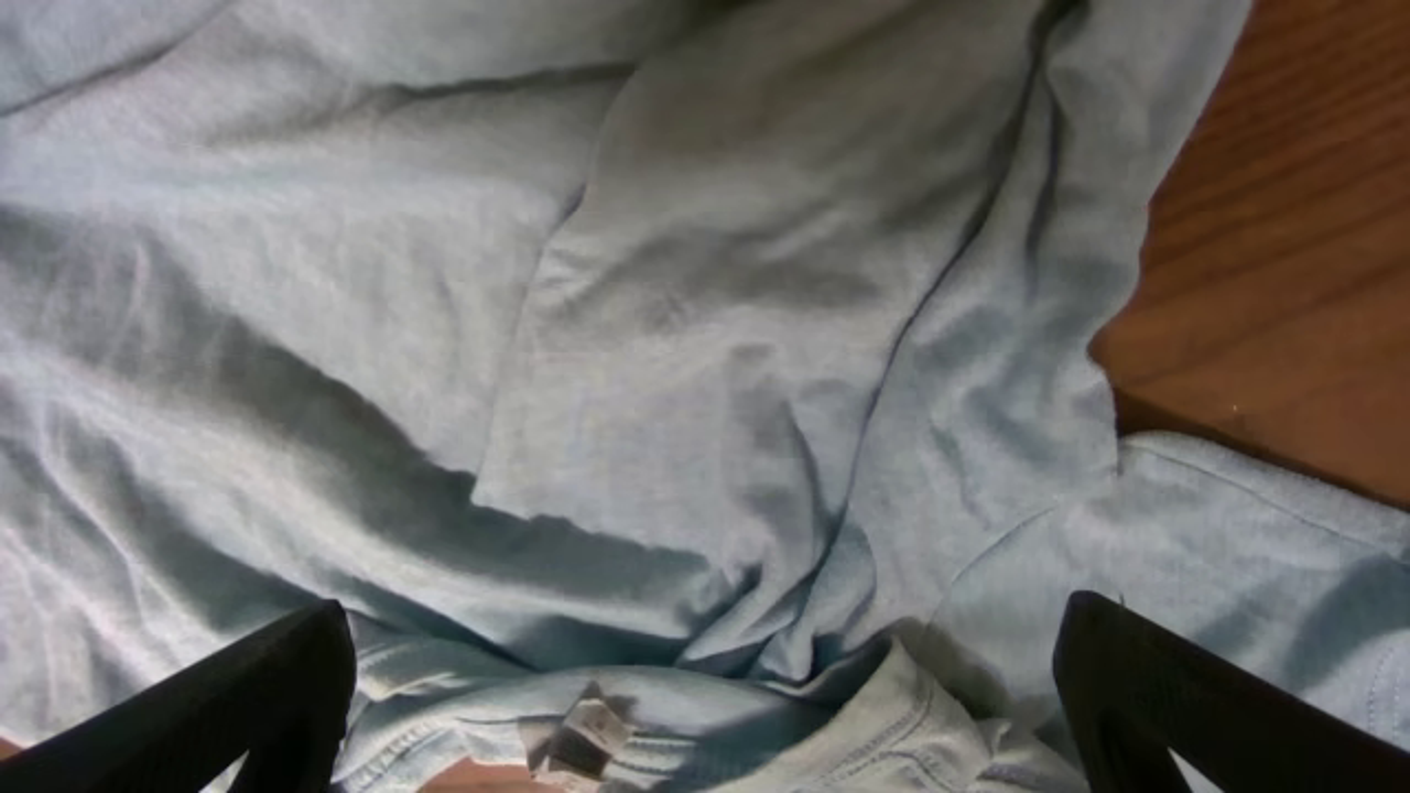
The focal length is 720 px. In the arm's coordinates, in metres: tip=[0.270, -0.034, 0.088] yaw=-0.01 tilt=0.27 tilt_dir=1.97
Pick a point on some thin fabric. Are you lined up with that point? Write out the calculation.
Thin fabric: at (556, 311)
Spot straight below the gripper: (741, 454)
Error right in the image ≈ -0.050 m
Error up in the image ≈ 0.037 m
Image right, in the arm's axes = (cos(yaw), sin(yaw)) = (cos(-0.01), sin(-0.01)) = (1.000, -0.010)
Image up, in the arm's axes = (-sin(yaw), cos(yaw)) = (0.010, 1.000)
Move = error right * image right + error up * image up = -0.050 * (1.000, -0.010) + 0.037 * (0.010, 1.000) = (-0.050, 0.037) m
New position = tip + move = (0.270, -0.034) + (-0.050, 0.037) = (0.220, 0.003) m
Distance to move = sqrt((-0.050)^2 + 0.037^2) = 0.062 m
Lined up (within 0.02 m)? 0.062 >= 0.02, so no
